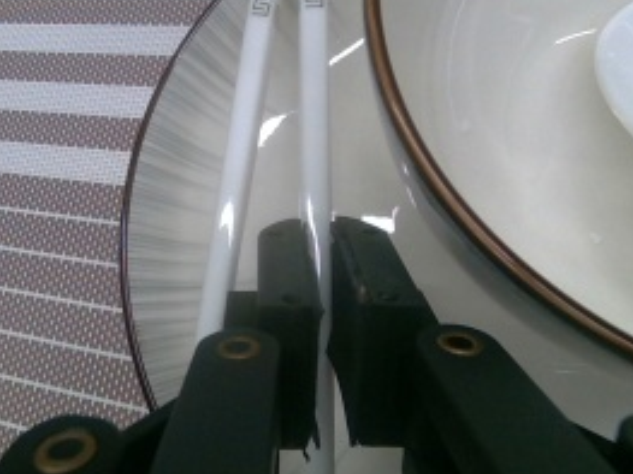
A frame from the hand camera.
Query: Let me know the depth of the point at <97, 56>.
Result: 16.9 centimeters
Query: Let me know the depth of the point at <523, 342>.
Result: 10.8 centimeters
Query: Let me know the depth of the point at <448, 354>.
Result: 6.9 centimeters
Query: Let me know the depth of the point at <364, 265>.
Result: 8.3 centimeters
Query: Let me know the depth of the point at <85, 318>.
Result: 15.0 centimeters
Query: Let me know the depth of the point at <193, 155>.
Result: 13.3 centimeters
